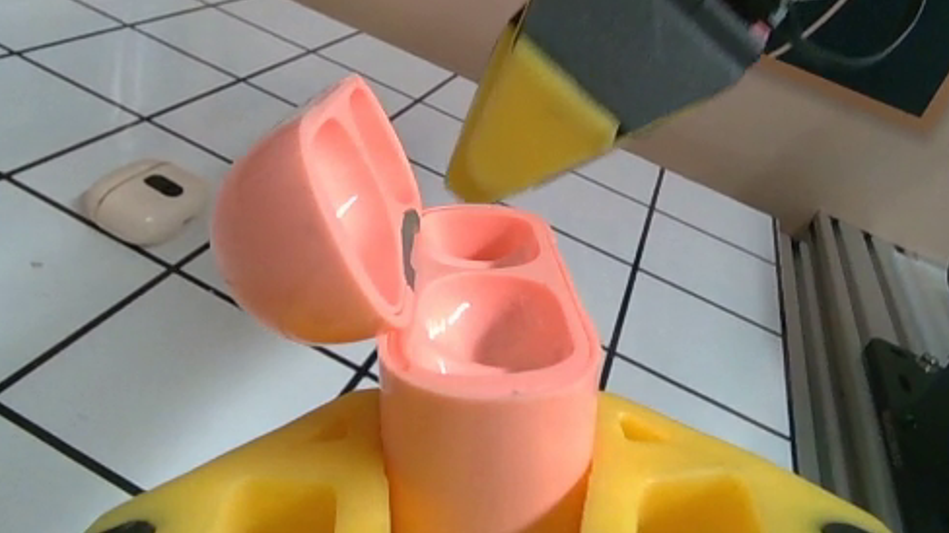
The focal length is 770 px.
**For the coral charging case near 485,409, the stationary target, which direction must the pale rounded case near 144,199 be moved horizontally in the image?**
right

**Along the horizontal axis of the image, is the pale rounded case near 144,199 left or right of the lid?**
left

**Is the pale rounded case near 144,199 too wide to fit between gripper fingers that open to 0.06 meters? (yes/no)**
no

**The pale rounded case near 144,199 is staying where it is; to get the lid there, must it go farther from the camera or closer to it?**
farther

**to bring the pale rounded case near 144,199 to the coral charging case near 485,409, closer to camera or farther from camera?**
closer

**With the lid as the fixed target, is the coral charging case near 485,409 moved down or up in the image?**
up

